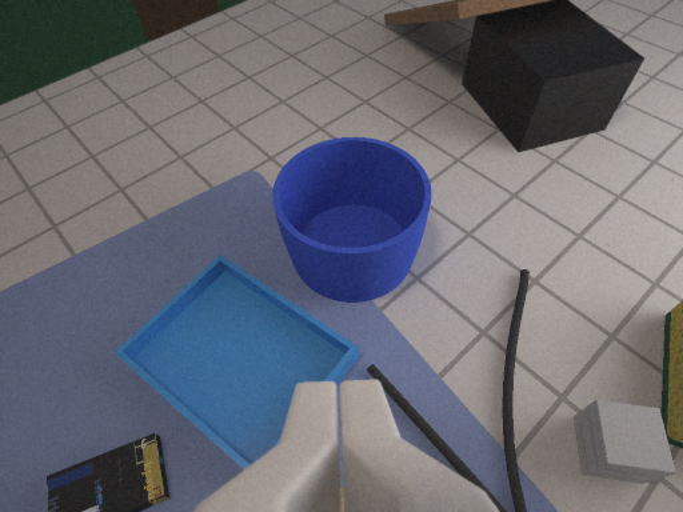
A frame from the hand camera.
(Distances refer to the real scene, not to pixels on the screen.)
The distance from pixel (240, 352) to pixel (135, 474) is 8.6 centimeters.
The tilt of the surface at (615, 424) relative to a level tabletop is 0 deg.
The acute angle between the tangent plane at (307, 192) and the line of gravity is 4 deg.
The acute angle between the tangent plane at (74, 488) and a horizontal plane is 0 deg.
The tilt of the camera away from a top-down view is 36 deg.
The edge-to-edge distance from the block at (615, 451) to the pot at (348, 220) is 12.9 centimeters.
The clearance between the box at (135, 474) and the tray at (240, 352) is 1.6 centimeters.
